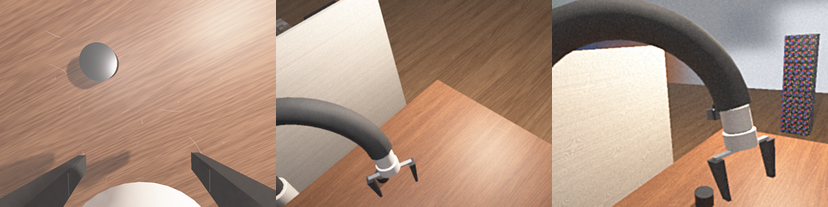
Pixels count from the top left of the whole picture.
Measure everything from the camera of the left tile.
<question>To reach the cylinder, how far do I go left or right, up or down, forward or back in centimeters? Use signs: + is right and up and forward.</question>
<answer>-5, 11, 2</answer>
